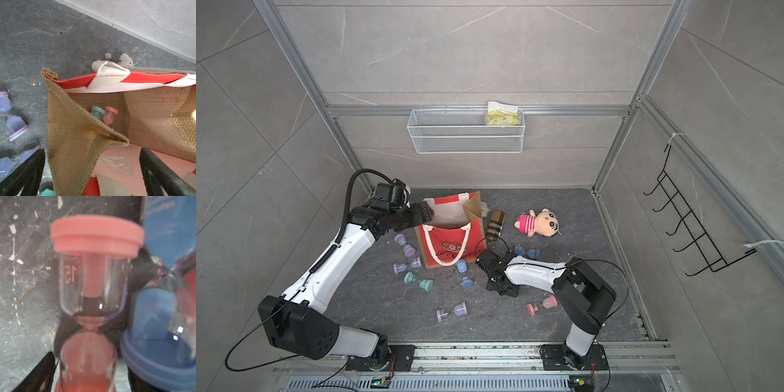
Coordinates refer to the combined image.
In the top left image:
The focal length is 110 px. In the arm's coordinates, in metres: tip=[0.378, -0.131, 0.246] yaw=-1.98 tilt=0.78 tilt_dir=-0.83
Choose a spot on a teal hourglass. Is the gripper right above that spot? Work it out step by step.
Teal hourglass: at (97, 112)
Spot straight below the gripper: (61, 131)
Error right in the picture ≈ 0.098 m
Error up in the picture ≈ 0.050 m
Picture right, in the arm's axes = (cos(yaw), sin(yaw)) = (cos(-1.98), sin(-1.98)) = (-0.398, -0.917)
Picture up, in the arm's axes = (-sin(yaw), cos(yaw)) = (0.917, -0.398)
Move = error right * picture right + error up * picture up = 0.098 * (-0.398, -0.917) + 0.050 * (0.917, -0.398) = (0.007, -0.110) m
Target = tip + move = (0.378, -0.131) + (0.007, -0.110) = (0.385, -0.241) m
Distance to move = sqrt(0.007^2 + (-0.110)^2) = 0.110 m
Lined up (within 0.02 m)? 0.110 >= 0.02, so no
